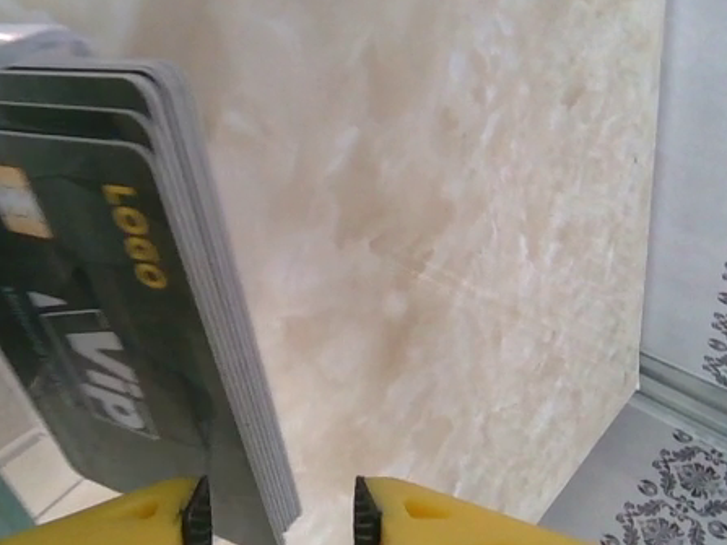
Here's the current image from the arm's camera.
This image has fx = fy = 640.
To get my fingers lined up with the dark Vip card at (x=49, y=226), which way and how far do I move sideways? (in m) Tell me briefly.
Just about 0.032m to the left.
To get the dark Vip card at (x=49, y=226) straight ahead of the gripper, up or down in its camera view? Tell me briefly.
Up, in the camera frame.
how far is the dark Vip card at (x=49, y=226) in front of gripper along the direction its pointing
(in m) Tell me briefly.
Estimated 0.011m.
